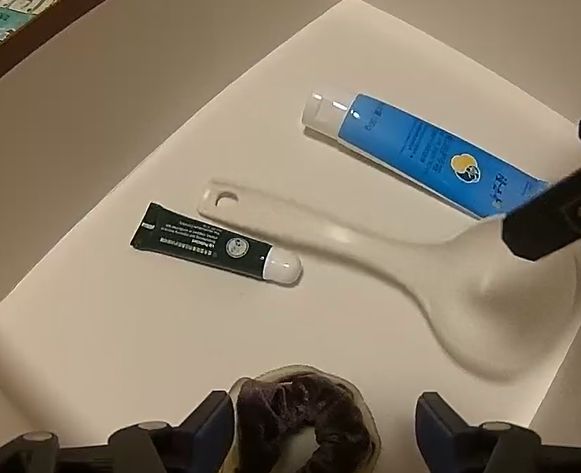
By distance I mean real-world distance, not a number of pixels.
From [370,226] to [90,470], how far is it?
0.640 feet

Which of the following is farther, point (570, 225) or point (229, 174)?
point (229, 174)

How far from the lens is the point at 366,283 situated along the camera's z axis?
9.62 inches

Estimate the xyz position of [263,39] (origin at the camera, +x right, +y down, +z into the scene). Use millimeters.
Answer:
(-17, -118, 301)

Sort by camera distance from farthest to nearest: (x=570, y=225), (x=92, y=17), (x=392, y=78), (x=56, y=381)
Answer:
(x=392, y=78) → (x=56, y=381) → (x=92, y=17) → (x=570, y=225)

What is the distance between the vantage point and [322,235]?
249 mm

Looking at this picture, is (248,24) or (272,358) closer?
(272,358)

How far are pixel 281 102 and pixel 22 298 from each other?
17.7 centimetres

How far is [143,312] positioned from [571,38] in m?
0.277

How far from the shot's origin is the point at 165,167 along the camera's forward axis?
0.897 feet

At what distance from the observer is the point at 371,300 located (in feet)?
0.789

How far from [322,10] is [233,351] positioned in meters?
0.234

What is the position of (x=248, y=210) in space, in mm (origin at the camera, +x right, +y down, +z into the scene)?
(-21, -13, 257)

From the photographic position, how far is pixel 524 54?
0.294m

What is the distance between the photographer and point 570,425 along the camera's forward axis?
0.163m

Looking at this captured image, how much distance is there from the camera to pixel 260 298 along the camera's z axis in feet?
0.787

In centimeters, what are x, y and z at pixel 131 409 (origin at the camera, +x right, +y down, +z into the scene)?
(-7.0, 7.4, 21.4)

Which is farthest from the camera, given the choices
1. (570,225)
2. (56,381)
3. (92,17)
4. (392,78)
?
(392,78)

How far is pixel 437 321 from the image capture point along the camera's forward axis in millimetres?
229

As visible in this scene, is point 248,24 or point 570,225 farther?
point 248,24

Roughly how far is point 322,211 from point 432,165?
0.202 feet

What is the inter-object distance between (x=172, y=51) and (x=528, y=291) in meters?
0.203

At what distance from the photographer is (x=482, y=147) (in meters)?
0.287
